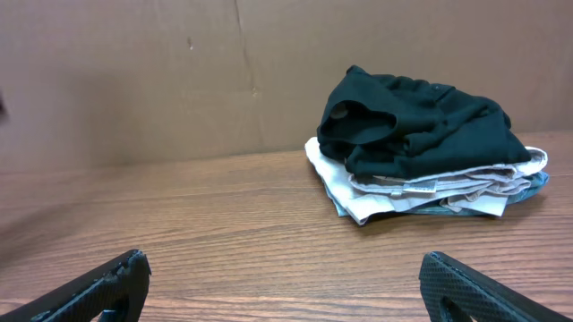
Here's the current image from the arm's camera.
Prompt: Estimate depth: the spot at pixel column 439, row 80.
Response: Maybe 0.566m.

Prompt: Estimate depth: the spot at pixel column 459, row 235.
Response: Maybe 0.347m.

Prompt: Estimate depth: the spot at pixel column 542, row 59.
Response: Maybe 0.538m.

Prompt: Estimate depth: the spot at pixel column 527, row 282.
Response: Maybe 0.279m.

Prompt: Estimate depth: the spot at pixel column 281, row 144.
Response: Maybe 0.646m.

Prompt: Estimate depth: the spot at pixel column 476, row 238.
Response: Maybe 0.339m.

